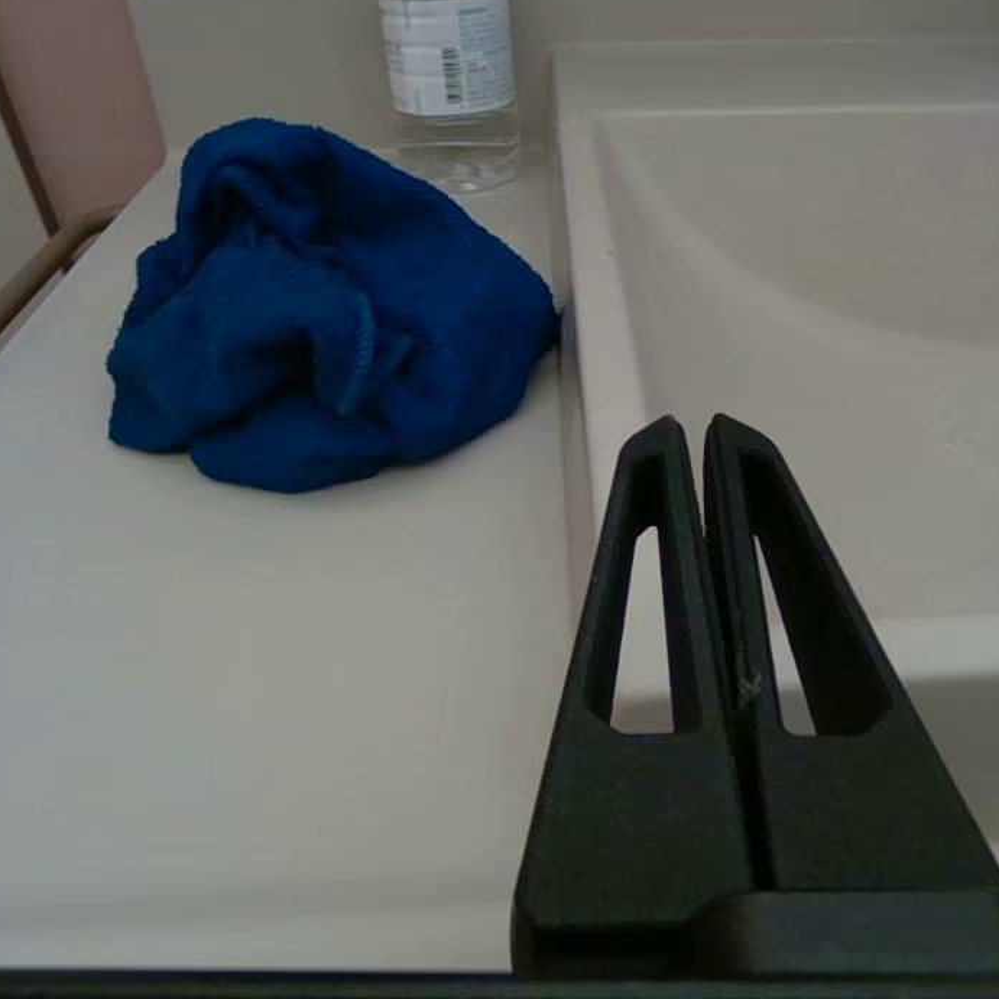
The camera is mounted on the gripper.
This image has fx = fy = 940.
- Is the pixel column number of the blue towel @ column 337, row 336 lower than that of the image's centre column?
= yes
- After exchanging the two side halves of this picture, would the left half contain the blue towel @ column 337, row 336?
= no
